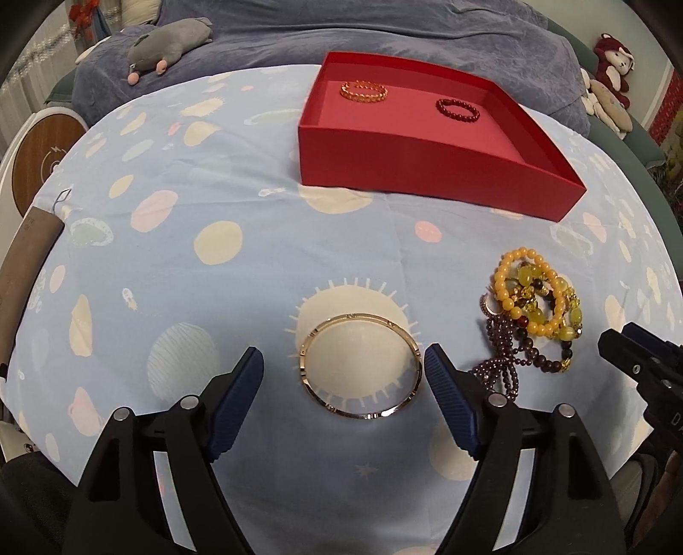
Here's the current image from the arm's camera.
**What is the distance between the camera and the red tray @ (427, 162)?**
about 0.153m

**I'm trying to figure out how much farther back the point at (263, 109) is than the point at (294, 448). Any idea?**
about 0.140m

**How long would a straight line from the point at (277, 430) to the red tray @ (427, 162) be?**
about 0.177m

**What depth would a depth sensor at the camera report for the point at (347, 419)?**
about 0.113m

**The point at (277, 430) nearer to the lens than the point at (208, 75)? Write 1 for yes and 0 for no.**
1

